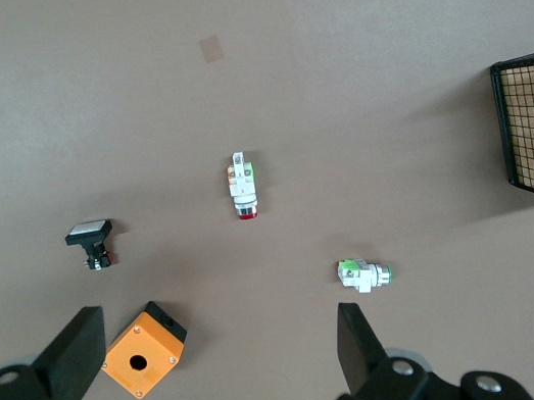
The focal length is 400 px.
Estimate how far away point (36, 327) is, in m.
0.555
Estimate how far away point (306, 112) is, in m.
0.500
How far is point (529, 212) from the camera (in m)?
0.515
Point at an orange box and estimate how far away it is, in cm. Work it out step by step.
Pixel: (146, 351)
Edges: (124, 331), (168, 372)
Size in the image = √((168 - 124)² + (372 - 331)²) = 60 px
Actual size ≈ 7.6 cm
Distance from the camera = focal length · actual size / size in the image = 400 · 7.6 / 60 = 50.7 cm
